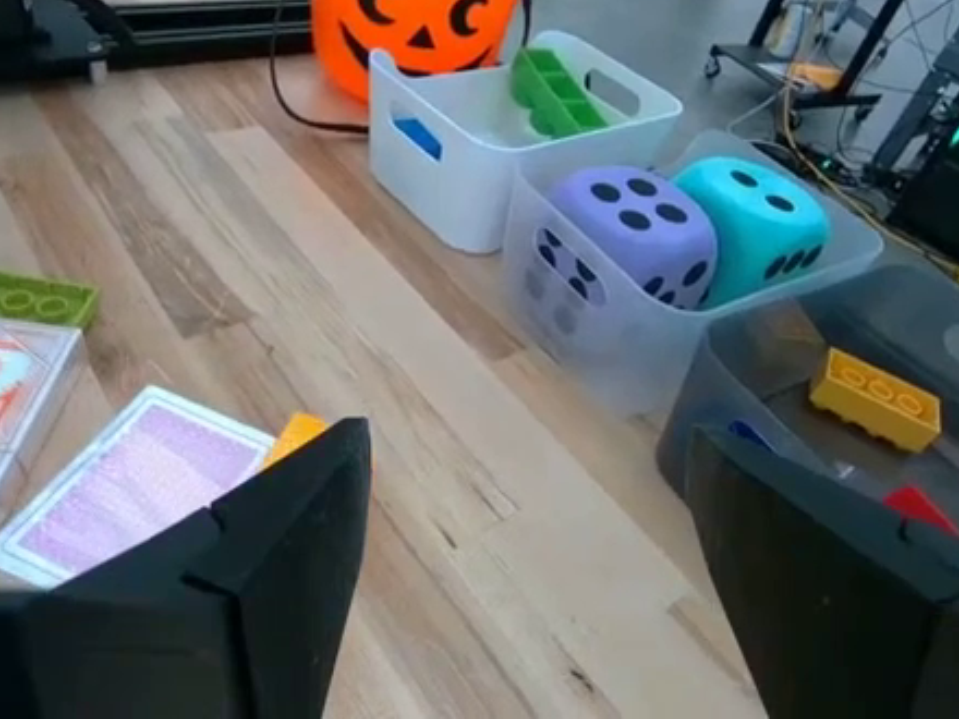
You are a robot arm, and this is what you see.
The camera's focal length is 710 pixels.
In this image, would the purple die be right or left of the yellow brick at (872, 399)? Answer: Left.
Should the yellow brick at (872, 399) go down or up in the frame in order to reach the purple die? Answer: Up.
